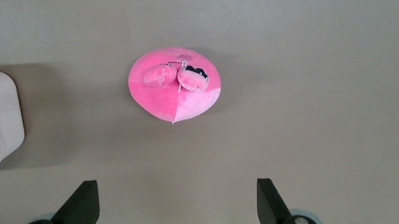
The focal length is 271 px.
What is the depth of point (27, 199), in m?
0.685
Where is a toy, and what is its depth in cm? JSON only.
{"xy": [174, 83], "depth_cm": 47.6}
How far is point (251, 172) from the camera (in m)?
0.674
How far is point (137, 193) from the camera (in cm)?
68.3
